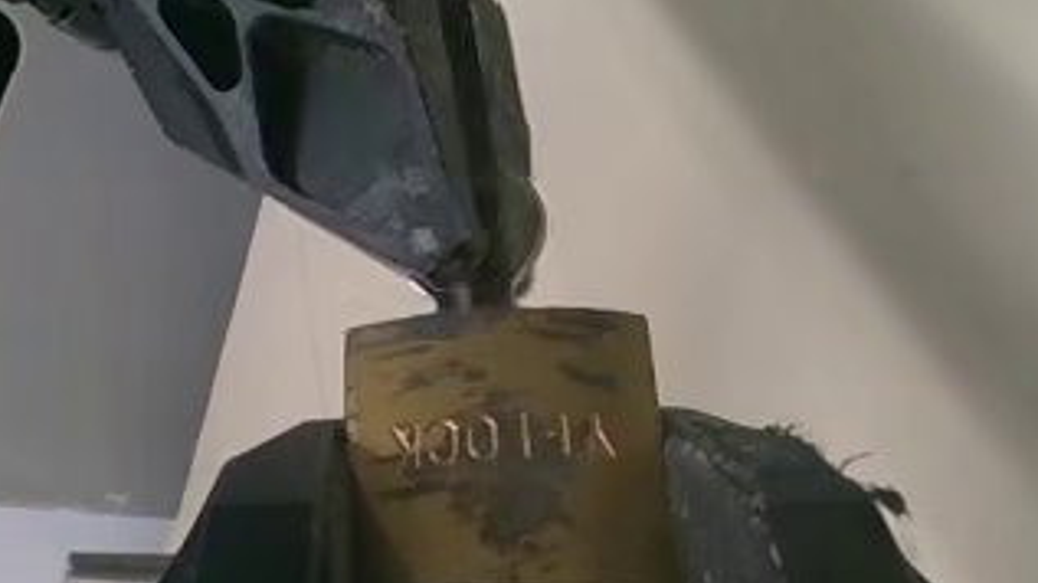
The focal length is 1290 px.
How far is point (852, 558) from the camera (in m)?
0.072
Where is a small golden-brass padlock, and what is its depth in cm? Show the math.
Location: (505, 424)
Edges: (362, 486), (658, 460)
Span in the image = sqrt((658 - 362)**2 + (486 - 460)**2) = 297 px
Actual span ~ 2.2 cm
Depth = focal length * actual span / span in the image = 1290 * 2.2 / 297 = 9.6 cm
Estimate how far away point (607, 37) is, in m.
0.280
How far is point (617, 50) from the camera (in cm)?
27.4
